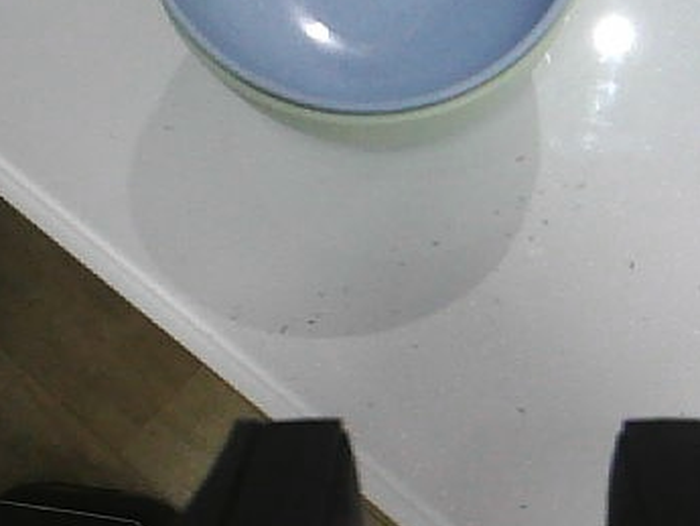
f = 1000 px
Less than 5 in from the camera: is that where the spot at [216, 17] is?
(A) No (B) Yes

(A) No

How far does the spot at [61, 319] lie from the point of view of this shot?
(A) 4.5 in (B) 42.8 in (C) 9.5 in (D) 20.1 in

(B) 42.8 in

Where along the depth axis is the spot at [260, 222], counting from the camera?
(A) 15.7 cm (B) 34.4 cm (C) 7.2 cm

(B) 34.4 cm

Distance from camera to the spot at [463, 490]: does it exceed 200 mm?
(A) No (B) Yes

(B) Yes

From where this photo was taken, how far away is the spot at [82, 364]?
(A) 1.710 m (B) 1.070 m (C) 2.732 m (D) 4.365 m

(B) 1.070 m

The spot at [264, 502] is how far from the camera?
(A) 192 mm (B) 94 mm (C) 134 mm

(B) 94 mm

